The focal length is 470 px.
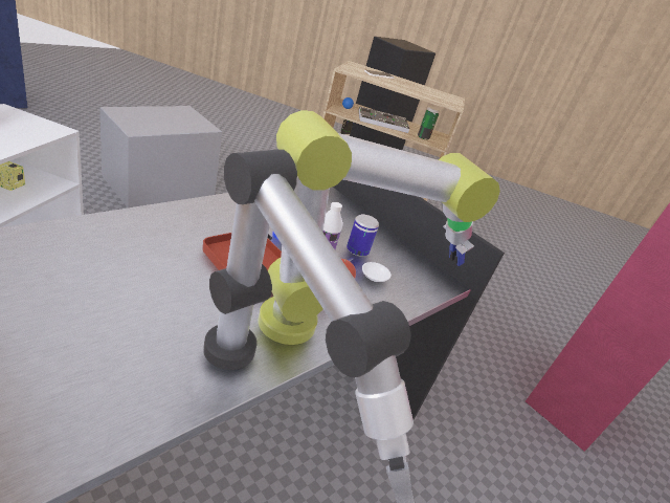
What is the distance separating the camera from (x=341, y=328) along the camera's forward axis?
0.63 m

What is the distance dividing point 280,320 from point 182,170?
185.7cm

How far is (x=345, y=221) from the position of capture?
62.40 inches

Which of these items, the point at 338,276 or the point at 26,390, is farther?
the point at 26,390

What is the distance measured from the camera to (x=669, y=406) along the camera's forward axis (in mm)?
2318

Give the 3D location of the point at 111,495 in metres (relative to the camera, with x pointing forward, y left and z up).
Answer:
(1.361, 0.652, -0.710)

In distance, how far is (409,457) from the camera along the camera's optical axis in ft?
5.62

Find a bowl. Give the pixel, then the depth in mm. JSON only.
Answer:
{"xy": [376, 271], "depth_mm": 1374}

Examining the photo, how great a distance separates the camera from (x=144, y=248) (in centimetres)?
120.5

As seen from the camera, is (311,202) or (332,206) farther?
(332,206)

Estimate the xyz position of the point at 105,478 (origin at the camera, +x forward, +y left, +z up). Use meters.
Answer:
(0.743, 0.366, -0.361)

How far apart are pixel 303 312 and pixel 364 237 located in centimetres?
43.6

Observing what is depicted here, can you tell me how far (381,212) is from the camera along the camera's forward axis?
1714 millimetres

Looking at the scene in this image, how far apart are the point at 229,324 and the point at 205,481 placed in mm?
820

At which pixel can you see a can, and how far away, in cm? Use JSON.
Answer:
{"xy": [362, 235], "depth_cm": 138.2}

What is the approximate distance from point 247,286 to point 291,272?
13.2cm

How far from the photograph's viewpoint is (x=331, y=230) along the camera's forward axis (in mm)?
1283

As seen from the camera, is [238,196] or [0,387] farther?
[0,387]

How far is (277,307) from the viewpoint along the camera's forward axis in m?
1.04
